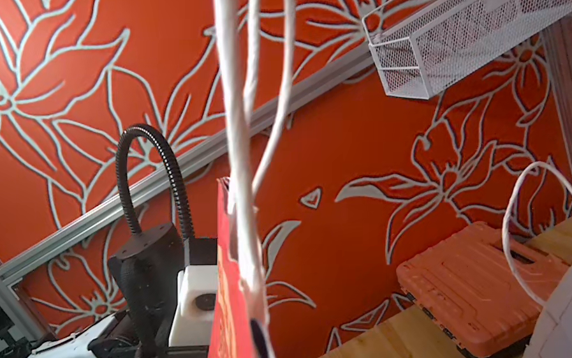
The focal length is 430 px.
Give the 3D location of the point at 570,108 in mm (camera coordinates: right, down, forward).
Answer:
(506, -108, 847)

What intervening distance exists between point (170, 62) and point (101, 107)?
12.9cm

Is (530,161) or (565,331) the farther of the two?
(530,161)

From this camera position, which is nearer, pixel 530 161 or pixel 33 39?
pixel 33 39

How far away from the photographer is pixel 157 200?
728 mm

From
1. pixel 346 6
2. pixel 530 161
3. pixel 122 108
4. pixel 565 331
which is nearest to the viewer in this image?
pixel 565 331

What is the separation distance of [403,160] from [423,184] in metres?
0.06

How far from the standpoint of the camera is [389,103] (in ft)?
2.61

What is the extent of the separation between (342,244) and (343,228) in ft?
0.10

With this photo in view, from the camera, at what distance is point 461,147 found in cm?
84.0

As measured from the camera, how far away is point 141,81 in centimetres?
69.6

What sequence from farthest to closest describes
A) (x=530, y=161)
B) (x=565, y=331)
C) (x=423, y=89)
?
(x=530, y=161)
(x=423, y=89)
(x=565, y=331)

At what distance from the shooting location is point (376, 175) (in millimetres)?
815

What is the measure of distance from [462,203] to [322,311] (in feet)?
1.09

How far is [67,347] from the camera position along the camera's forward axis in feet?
1.54

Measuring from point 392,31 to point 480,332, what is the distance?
1.476 feet

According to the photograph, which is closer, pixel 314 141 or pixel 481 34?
pixel 481 34

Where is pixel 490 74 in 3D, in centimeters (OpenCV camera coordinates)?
(35.3, -16.1, 82.5)

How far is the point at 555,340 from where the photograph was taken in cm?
30.0

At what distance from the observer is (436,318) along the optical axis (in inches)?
28.05

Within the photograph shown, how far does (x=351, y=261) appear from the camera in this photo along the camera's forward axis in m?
0.83

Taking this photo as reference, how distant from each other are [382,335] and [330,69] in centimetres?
44.7

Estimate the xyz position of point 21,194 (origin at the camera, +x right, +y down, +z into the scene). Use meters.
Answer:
(-0.443, 0.026, 0.682)
